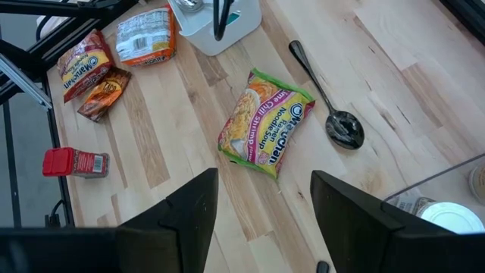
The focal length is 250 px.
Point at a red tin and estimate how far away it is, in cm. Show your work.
Position in the image: (76, 162)
Opposite edges: (75, 175), (76, 149)
Apparent size = √((76 − 75)² + (175 − 149)²) = 26 px
Physical size ≈ 4.4 cm
Distance = focal length × physical size / apparent size = 250 × 4.4 / 26 = 42.3 cm
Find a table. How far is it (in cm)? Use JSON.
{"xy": [379, 45], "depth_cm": 36.2}
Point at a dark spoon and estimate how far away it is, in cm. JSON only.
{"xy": [345, 130], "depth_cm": 32.8}
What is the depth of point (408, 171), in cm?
31.9
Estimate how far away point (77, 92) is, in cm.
52.3
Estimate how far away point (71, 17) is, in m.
0.520
